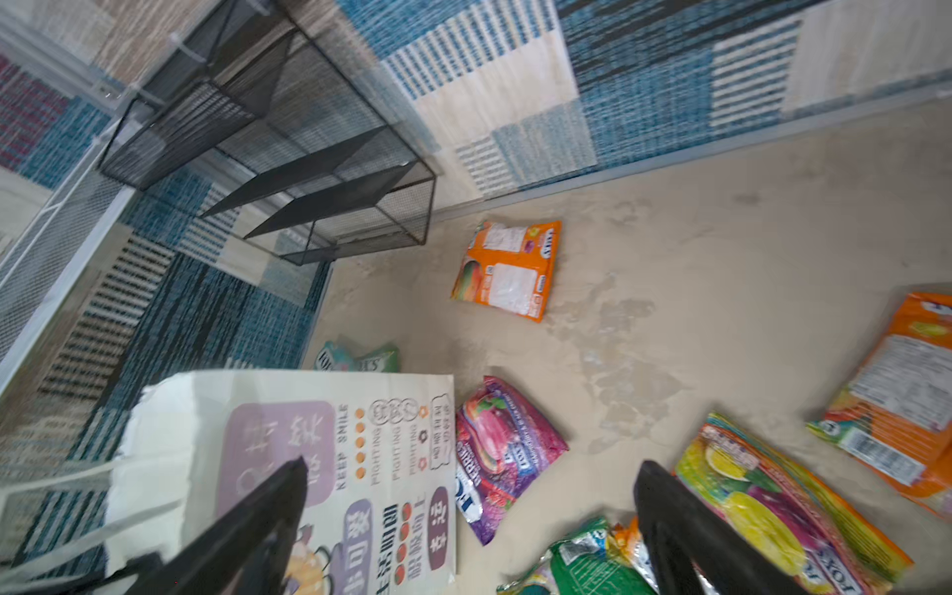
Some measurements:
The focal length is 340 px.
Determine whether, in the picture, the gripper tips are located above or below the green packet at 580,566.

above

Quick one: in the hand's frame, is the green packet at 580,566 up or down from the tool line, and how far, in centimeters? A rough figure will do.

down: 26 centimeters

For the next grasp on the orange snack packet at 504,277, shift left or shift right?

right

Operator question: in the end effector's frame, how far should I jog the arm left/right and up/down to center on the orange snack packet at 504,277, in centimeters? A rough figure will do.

right: 5 centimeters; down: 10 centimeters

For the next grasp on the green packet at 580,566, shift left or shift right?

right

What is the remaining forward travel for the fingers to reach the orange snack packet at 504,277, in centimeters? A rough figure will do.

roughly 36 centimeters

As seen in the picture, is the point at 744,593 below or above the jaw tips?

below

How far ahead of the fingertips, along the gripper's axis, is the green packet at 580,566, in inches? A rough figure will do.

roughly 4 inches

